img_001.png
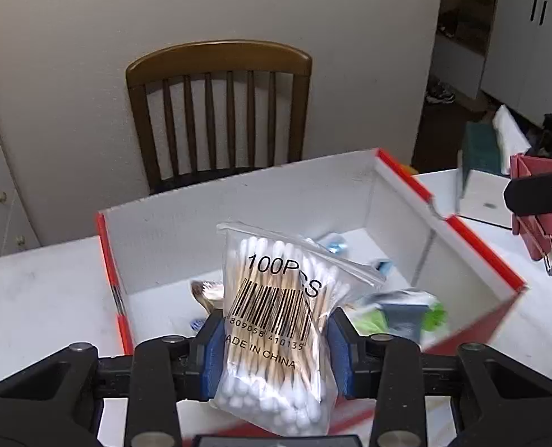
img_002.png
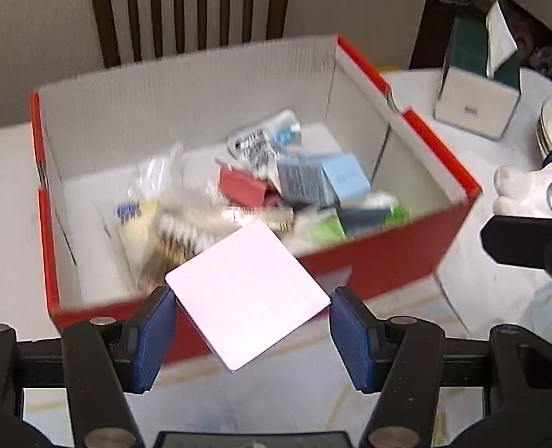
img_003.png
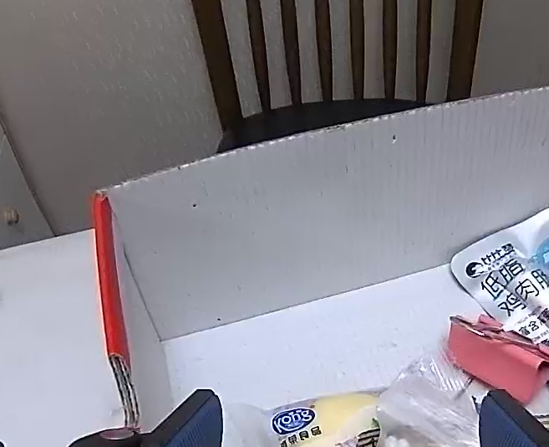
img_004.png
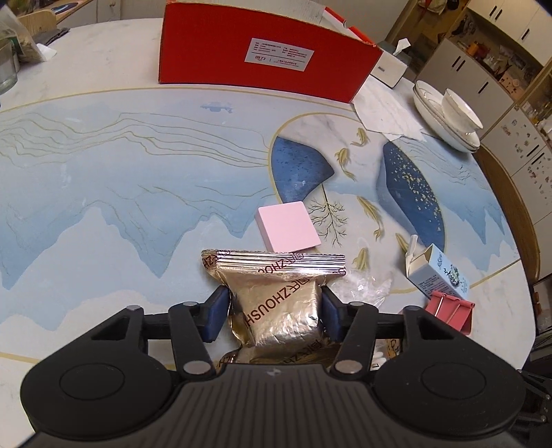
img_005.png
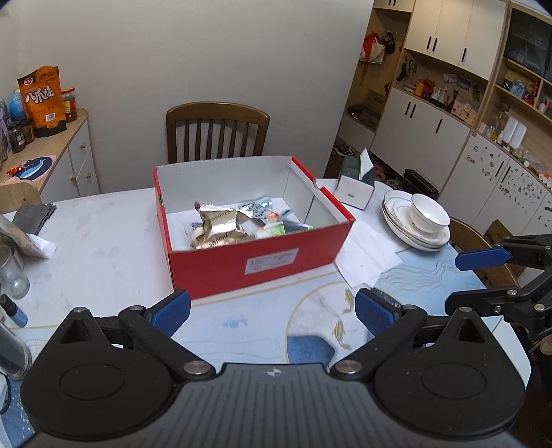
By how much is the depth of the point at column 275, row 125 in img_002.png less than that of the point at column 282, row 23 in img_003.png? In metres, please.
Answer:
0.521 m
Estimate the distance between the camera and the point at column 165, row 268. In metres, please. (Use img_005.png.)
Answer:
0.388 m
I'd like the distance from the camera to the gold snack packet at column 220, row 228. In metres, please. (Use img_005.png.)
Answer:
0.373 m
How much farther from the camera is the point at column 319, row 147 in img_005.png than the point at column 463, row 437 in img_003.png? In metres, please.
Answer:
1.227 m
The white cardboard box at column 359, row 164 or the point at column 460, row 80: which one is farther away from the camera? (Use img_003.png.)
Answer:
the point at column 460, row 80
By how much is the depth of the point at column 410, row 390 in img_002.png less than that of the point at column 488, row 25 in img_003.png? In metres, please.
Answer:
0.979 m
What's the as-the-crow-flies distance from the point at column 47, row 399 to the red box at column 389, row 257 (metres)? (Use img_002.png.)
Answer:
0.257 m
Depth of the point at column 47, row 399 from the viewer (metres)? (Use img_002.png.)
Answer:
0.300 m
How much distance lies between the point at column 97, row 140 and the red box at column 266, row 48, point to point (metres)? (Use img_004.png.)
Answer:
0.212 m
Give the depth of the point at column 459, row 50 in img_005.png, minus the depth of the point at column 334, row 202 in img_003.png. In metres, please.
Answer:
1.055 m
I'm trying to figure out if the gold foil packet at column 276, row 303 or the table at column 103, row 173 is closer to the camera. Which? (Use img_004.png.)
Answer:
the gold foil packet
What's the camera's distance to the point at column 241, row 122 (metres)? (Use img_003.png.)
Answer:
1.064 m
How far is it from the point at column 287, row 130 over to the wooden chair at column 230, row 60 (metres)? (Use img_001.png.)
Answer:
0.256 m
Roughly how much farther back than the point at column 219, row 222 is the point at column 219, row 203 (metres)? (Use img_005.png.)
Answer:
0.145 m
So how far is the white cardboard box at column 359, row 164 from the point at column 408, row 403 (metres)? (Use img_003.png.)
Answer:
0.115 m
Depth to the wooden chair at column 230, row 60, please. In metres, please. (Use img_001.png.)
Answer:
0.972 m
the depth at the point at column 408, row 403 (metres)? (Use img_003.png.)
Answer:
0.216 m
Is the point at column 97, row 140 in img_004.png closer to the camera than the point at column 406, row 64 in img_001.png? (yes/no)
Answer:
yes
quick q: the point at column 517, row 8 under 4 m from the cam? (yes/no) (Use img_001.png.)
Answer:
yes
